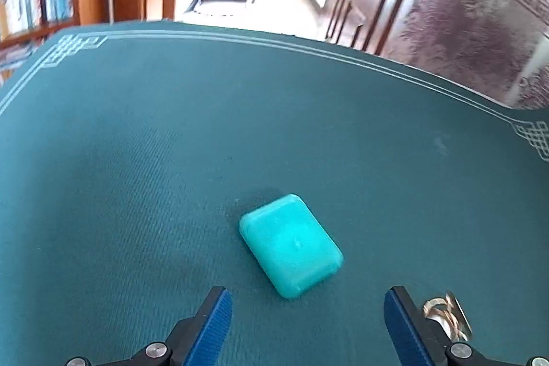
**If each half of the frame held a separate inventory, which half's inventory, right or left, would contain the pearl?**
right

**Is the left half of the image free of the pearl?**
yes

